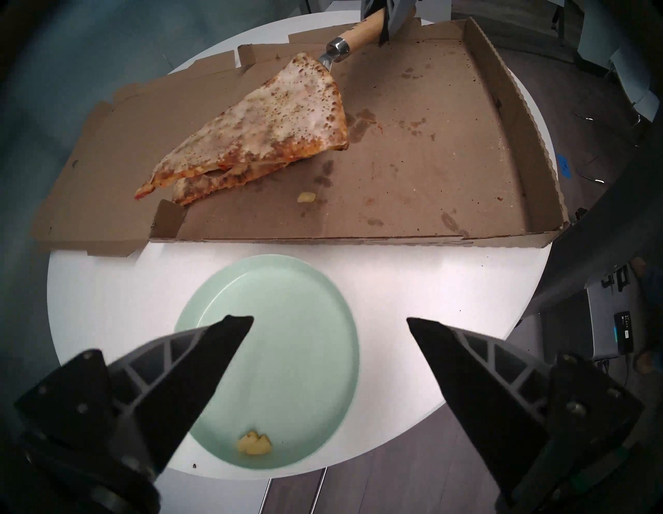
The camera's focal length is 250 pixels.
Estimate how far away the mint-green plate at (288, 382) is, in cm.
21.9
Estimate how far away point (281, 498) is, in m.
0.735
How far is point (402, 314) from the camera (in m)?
0.218
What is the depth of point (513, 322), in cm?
19.4
